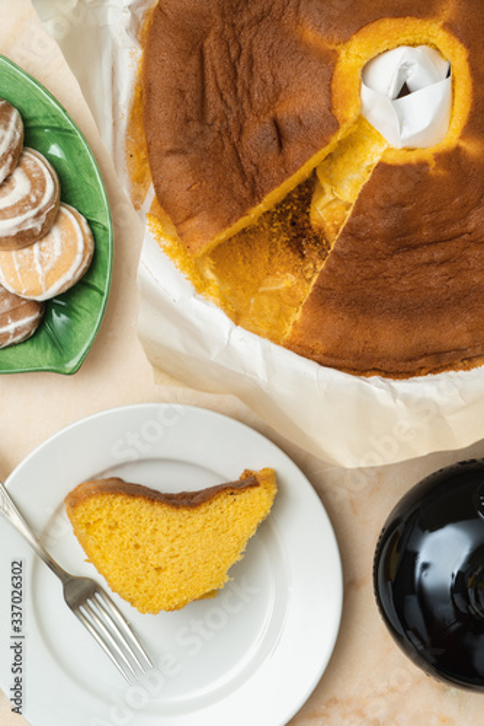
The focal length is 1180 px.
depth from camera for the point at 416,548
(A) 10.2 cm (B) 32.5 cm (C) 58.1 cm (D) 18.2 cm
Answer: (C) 58.1 cm
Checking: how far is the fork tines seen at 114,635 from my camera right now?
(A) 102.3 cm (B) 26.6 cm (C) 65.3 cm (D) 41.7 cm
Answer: (C) 65.3 cm
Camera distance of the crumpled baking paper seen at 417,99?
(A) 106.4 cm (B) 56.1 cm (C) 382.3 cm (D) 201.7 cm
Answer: (B) 56.1 cm
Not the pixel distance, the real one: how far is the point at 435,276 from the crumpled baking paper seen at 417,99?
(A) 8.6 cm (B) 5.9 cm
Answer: (A) 8.6 cm
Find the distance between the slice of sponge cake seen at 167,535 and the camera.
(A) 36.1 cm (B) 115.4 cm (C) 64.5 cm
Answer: (C) 64.5 cm
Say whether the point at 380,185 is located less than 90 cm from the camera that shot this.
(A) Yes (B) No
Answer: (A) Yes
